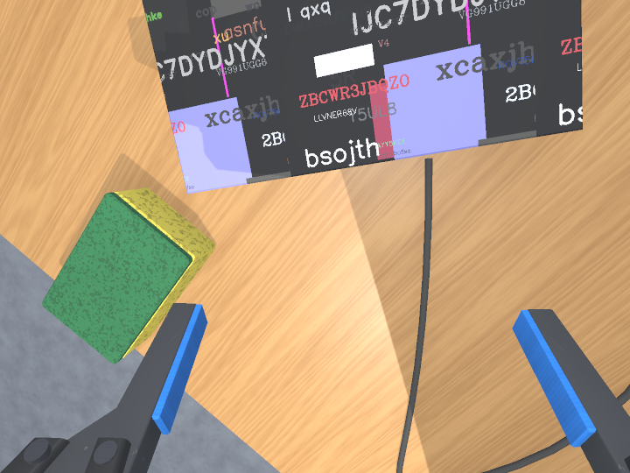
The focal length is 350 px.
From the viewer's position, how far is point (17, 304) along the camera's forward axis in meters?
1.16

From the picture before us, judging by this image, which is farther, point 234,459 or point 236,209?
point 234,459

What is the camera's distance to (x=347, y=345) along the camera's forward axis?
0.835ft

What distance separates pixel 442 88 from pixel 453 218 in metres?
0.09

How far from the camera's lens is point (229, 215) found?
0.812 feet

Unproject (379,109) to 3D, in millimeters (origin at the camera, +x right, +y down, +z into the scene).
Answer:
(32, -62, 171)

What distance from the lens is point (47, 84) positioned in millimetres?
249

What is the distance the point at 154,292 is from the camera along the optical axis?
225mm

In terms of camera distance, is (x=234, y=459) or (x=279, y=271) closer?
(x=279, y=271)

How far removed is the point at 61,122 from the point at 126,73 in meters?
0.07

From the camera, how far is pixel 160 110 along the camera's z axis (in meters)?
0.24

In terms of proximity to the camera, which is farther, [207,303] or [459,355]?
[207,303]

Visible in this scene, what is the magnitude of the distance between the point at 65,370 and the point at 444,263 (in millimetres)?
1412

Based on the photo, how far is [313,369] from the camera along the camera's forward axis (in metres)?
0.26

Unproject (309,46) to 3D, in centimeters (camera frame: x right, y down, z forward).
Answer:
(-0.3, -9.3, 17.1)

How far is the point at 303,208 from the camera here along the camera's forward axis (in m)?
0.24

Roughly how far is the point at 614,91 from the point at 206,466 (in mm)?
1410
